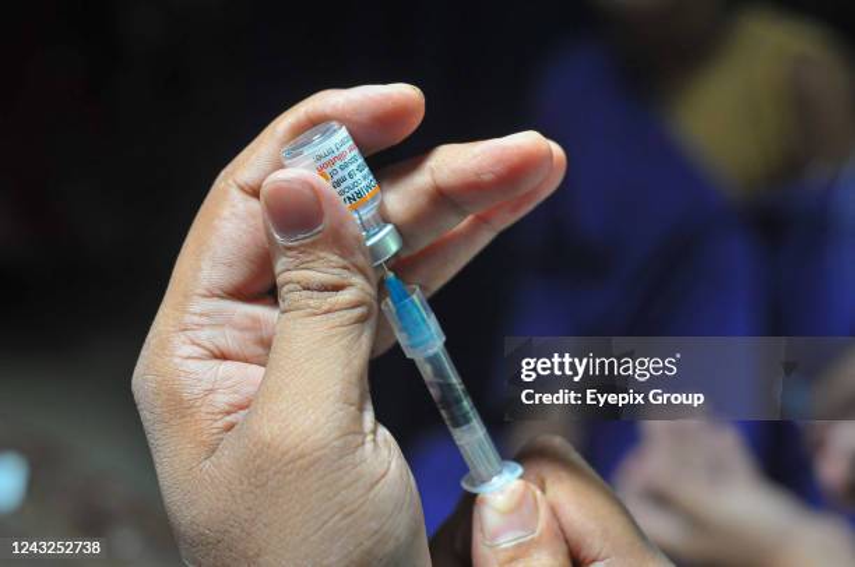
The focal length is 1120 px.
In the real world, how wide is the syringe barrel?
0.8 cm
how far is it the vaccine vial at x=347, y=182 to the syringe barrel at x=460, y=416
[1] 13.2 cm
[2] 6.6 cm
[2]
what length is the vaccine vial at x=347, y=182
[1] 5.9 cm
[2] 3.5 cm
[2]
